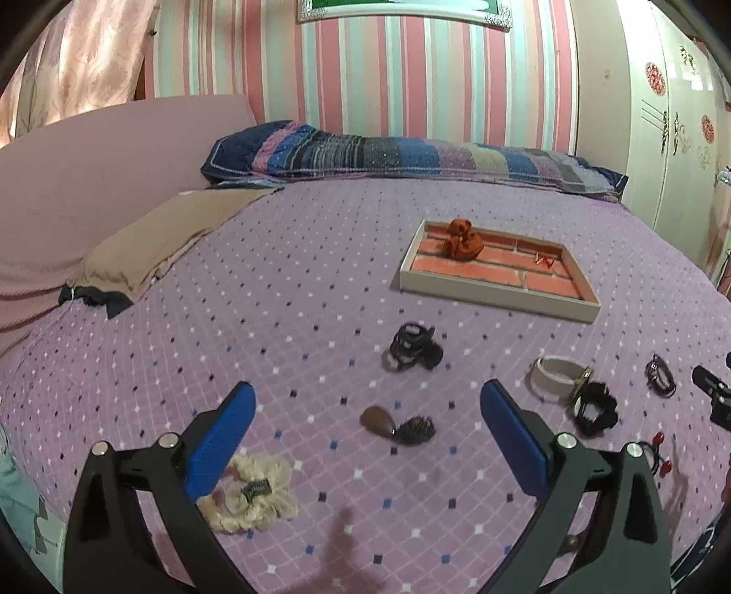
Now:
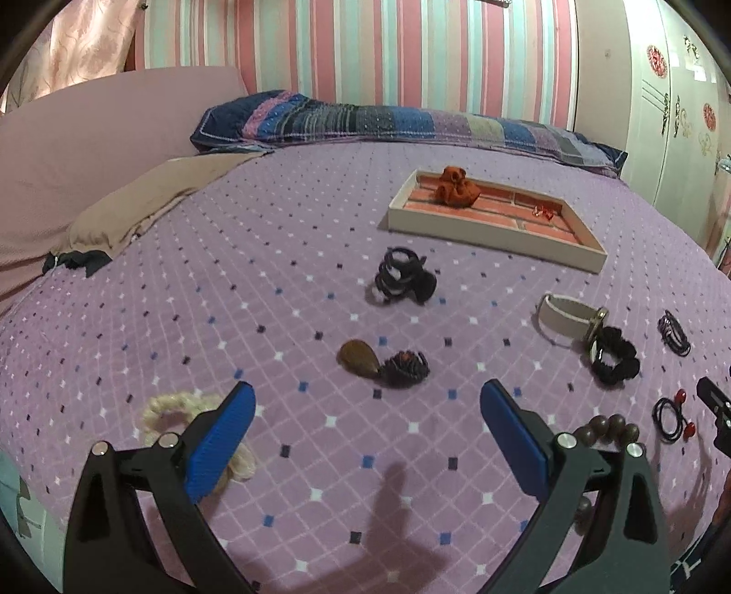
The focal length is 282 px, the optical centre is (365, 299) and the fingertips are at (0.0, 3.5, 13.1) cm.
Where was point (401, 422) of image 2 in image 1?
[413, 473]
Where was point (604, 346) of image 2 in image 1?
[587, 400]
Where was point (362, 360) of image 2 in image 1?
[381, 423]
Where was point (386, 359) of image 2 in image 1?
[401, 424]
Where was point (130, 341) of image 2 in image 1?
[167, 396]
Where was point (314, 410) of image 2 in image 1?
[344, 464]
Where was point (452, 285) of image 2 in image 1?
[457, 349]
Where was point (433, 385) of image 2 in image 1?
[438, 442]
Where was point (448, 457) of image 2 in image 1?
[449, 499]
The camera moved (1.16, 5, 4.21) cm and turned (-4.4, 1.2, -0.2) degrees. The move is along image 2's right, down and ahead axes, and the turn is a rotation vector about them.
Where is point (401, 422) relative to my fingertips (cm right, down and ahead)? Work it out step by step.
Match in image 1: (413, 473)
Lens distortion: too large to triangulate
Estimated depth: about 17.3 cm
Right of the camera: about 2.3 cm
Down from the camera: about 8.1 cm
From the fingertips = (right, down, depth) - fingertips = (2.3, 8.1, 17.3) - (0.0, 3.5, 13.1) = (2.3, 4.6, 4.2) cm
Would the fingertips close on that exact spot? no
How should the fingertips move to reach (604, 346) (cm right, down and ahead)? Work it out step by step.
Match in image 1: (587, 400)
Lens distortion: too large to triangulate
Estimated depth: about 19.1 cm
Right of the camera: about 22.3 cm
Down from the camera: about 4.3 cm
From the fingertips = (right, down, depth) - fingertips = (22.3, 4.3, 19.1) - (0.0, 3.5, 13.1) = (22.3, 0.8, 6.0) cm
Would the fingertips close on that exact spot? no
